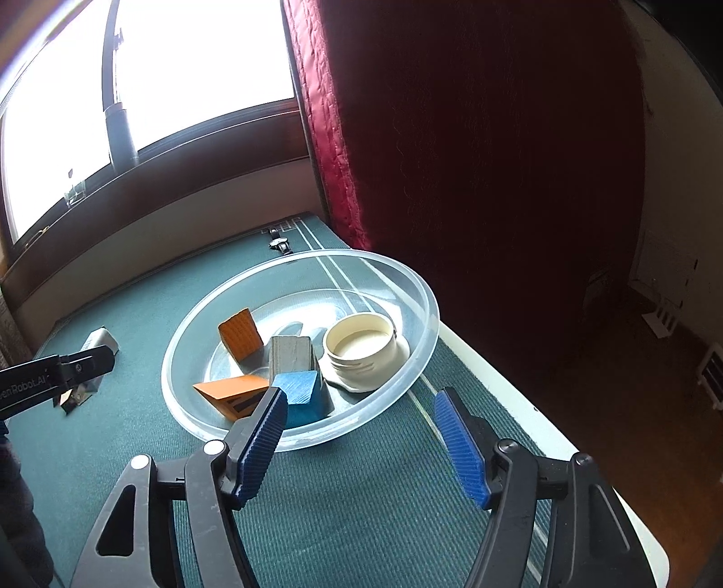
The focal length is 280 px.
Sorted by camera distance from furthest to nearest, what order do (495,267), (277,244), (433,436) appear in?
(495,267) → (277,244) → (433,436)

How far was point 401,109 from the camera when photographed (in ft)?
0.948

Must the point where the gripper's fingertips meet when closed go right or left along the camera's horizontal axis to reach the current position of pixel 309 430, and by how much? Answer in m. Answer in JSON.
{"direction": "left", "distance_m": 0.027}

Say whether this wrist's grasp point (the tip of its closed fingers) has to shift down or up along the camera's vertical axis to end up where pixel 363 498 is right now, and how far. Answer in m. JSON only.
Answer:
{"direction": "down", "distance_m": 0.061}

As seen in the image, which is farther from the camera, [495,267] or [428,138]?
[495,267]

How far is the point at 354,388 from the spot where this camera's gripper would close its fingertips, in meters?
0.054

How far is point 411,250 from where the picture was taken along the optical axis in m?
0.397

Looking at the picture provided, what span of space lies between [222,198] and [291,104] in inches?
11.69

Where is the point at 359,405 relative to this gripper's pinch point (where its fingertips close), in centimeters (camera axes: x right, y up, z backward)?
(-0.3, -0.8, -0.7)

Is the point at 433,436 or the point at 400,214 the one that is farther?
the point at 400,214

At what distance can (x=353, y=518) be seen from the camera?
11.8cm

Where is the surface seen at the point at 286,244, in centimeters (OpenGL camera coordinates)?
(-11.3, 10.8, -38.8)

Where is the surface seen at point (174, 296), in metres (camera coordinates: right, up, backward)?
(-0.292, 0.033, -0.356)

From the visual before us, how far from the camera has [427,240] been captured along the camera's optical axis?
396 millimetres

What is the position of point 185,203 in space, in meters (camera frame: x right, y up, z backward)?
(-0.373, 0.239, -0.461)

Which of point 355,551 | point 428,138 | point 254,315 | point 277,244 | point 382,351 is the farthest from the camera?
point 277,244

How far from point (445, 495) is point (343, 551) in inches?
2.41

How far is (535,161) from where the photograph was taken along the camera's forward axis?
1.273 ft

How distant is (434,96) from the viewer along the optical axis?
0.936 feet

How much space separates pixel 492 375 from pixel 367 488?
11.5 cm

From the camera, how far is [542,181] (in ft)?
1.367

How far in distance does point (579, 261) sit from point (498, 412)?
0.732 meters

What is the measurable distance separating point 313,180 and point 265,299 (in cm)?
38.0

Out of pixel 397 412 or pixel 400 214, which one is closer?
pixel 397 412

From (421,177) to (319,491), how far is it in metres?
0.377

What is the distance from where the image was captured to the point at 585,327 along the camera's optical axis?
0.860m

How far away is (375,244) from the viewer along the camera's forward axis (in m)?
0.383
